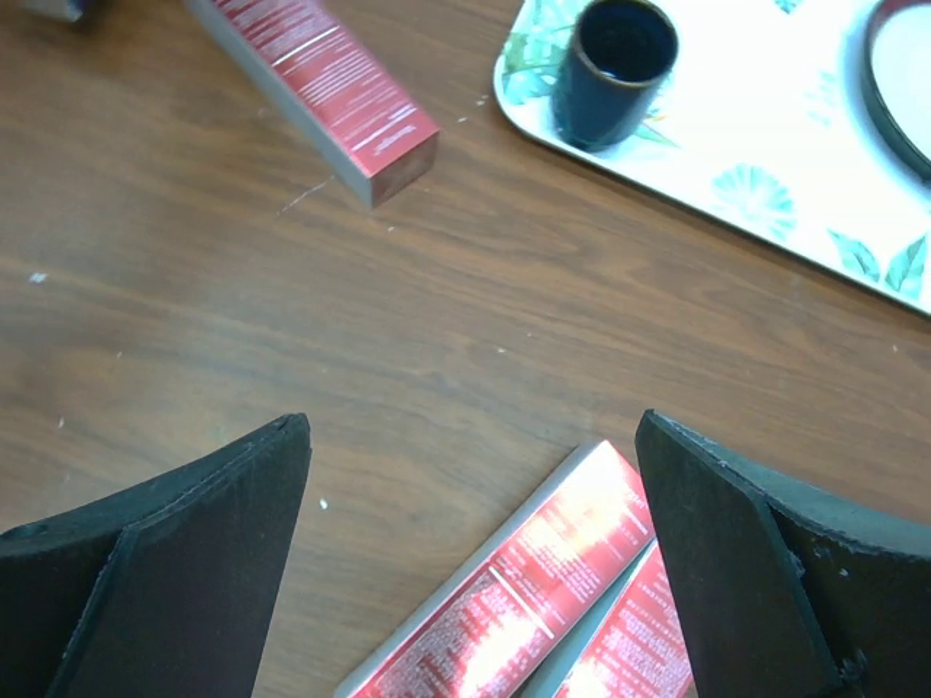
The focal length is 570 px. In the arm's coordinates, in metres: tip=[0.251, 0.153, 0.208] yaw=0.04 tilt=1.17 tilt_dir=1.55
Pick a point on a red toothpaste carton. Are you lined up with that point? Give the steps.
Red toothpaste carton: pixel (288, 44)
Where the gripper would land if lowered straight down: (430, 484)
Gap right in the picture ≈ -0.096 m
Gap up in the picture ≈ 0.257 m
Picture right, in the arm's axes = (cos(yaw), sin(yaw)) = (cos(0.04), sin(0.04)) = (0.999, 0.040)
Picture up, in the arm's axes = (-sin(yaw), cos(yaw)) = (-0.040, 0.999)
Move = gap right × picture right + gap up × picture up = -0.096 × (0.999, 0.040) + 0.257 × (-0.040, 0.999) = (-0.106, 0.253) m
Target = tip + move = (0.251, 0.153) + (-0.106, 0.253) = (0.145, 0.406) m
Distance to move = √((-0.106)² + 0.253²) = 0.274 m
Lined up (within 0.02 m)? 0.274 ≥ 0.02, so no
